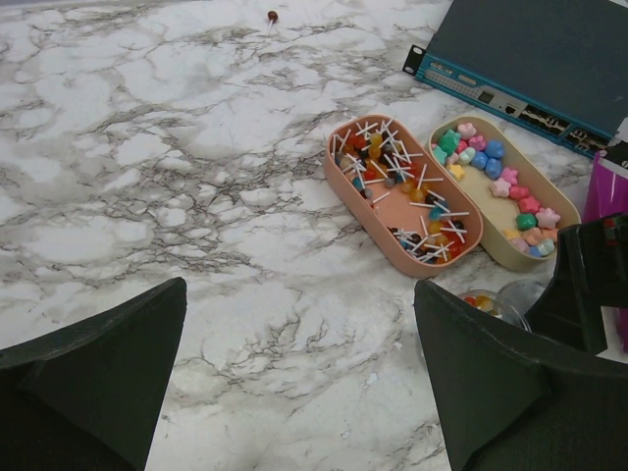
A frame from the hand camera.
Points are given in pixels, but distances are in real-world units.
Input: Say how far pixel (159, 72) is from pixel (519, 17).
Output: Around 511 millimetres
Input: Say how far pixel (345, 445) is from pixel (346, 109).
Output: Around 384 millimetres
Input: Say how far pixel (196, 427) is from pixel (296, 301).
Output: Around 141 millimetres
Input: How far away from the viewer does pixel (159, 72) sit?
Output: Around 484 millimetres
